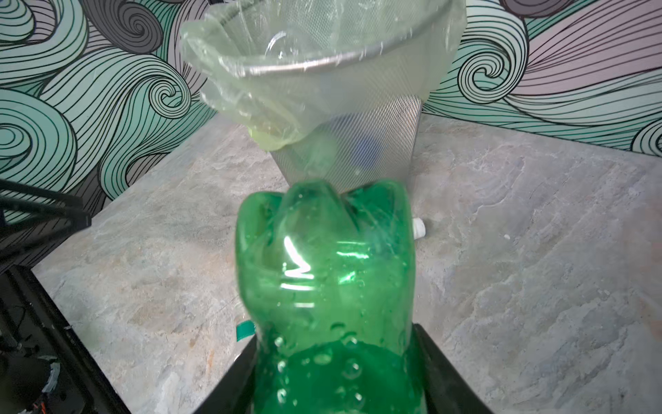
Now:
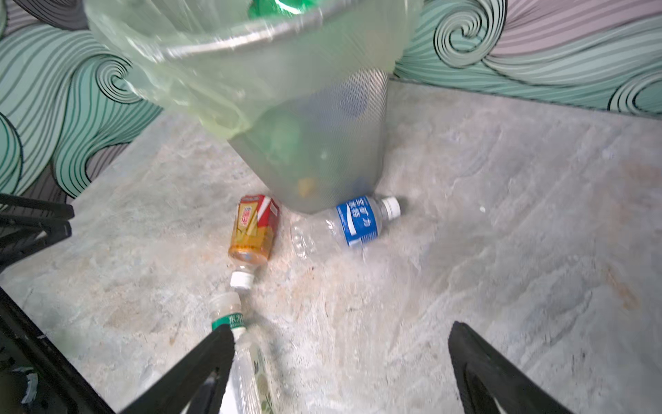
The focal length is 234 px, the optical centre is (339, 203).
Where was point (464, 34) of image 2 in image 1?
[487, 74]
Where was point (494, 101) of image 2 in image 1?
[516, 136]
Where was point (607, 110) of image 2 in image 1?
[630, 150]
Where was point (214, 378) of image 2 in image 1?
on the gripper
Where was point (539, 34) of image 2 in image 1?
[560, 77]
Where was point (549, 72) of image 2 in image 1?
[570, 112]
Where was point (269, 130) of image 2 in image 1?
[316, 142]
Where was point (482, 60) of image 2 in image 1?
[504, 98]
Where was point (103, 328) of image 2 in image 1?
[127, 324]
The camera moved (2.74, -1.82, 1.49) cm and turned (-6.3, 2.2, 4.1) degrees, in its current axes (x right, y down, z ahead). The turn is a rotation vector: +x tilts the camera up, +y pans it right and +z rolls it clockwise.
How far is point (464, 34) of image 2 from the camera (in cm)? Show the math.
Same point in image 1: (487, 74)
Lens distortion: small, but non-square pixels can throw off triangulation
Estimated depth ≈ 44.3 cm
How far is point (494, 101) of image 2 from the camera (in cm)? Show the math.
Same point in image 1: (516, 136)
Lens distortion: small
Without the rotation = (516, 136) rotated by (6.3, -2.2, -4.1) degrees = (503, 97)
Shift in x = 503 - 494 = 9 px, too small to triangulate
Estimated depth ≈ 46.0 cm
